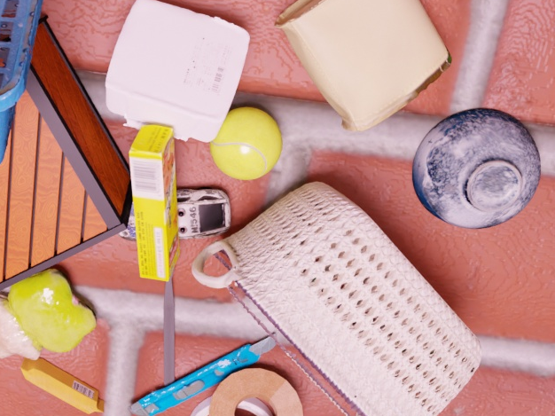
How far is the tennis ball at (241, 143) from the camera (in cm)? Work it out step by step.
Edges: (246, 106), (246, 180)
True span across the view ≈ 6.7 cm
Span in the image = 180 - 106 = 74 px
Focal length ≈ 810 px
Depth = focal length × true span / span in the image = 810 × 6.7 / 74 = 73.3 cm
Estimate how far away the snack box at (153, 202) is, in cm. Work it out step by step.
Edges: (150, 124), (159, 280)
True span across the view ≈ 13.8 cm
Span in the image = √((159 - 150)² + (280 - 124)²) = 156 px
Depth = focal length × true span / span in the image = 810 × 13.8 / 156 = 71.7 cm
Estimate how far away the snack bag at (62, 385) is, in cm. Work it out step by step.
Edges: (22, 362), (103, 408)
True span across the view ≈ 9.8 cm
Span in the image = √((103 - 22)² + (408 - 362)²) = 93 px
Depth = focal length × true span / span in the image = 810 × 9.8 / 93 = 85.4 cm
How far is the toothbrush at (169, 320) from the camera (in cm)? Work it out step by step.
Edges: (170, 271), (170, 383)
True span across the view ≈ 11.4 cm
Span in the image = 383 - 271 = 112 px
Depth = focal length × true span / span in the image = 810 × 11.4 / 112 = 82.4 cm
